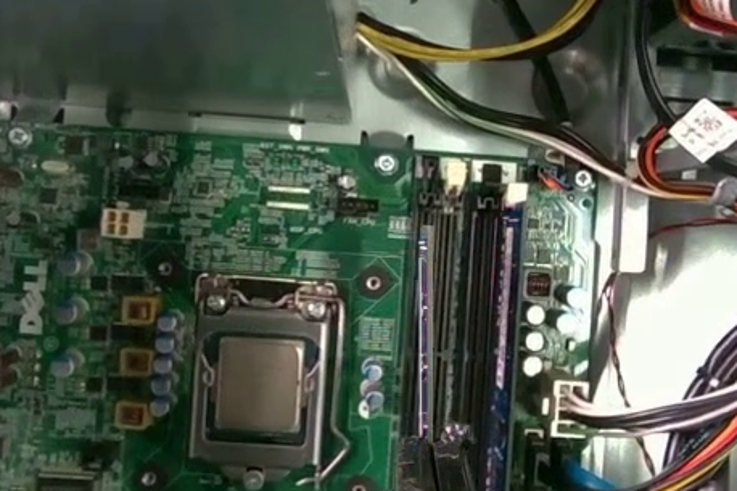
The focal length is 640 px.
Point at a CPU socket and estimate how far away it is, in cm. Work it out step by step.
Location: (271, 334)
Edge pixels: (263, 473), (272, 280)
Size in the image = √((272 - 263)² + (473 - 280)²) = 193 px
Actual size ≈ 6.8 cm
Depth = focal length · actual size / size in the image = 640 · 6.8 / 193 = 22.5 cm
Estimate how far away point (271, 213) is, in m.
0.23
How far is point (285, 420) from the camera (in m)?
0.22
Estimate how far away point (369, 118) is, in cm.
24.4
